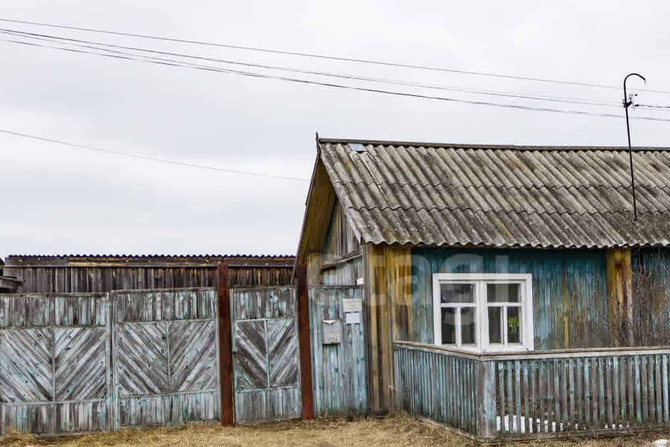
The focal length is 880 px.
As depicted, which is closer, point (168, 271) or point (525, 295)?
point (525, 295)

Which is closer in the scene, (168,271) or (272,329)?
(272,329)

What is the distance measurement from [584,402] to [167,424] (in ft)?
19.8

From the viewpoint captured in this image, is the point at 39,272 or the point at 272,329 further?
the point at 39,272

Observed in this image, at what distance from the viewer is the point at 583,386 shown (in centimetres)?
1073

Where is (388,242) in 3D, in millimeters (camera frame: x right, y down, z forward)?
(856, 305, 13799)

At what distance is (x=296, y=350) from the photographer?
44.4 feet

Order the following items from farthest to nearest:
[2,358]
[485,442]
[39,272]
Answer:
1. [39,272]
2. [2,358]
3. [485,442]

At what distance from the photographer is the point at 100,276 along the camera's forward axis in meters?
22.4

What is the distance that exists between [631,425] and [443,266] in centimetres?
462

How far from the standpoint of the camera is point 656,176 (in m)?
17.8

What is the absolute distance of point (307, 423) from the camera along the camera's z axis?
13.2 meters

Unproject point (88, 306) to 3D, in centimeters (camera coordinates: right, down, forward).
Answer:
(-349, 119, 1279)

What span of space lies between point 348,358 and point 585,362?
4187 mm

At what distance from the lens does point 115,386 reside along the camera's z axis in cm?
1276

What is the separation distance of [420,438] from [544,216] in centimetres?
572

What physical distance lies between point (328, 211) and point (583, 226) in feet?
17.8

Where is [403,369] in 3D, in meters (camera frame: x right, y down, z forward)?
(1.07, 2.26, 13.43)

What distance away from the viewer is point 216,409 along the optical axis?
43.1 feet

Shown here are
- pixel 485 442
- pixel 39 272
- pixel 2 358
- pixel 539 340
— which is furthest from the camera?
pixel 39 272

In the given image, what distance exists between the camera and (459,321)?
14609mm

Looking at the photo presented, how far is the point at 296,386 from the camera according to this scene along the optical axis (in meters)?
13.5

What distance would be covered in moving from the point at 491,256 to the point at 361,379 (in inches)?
122
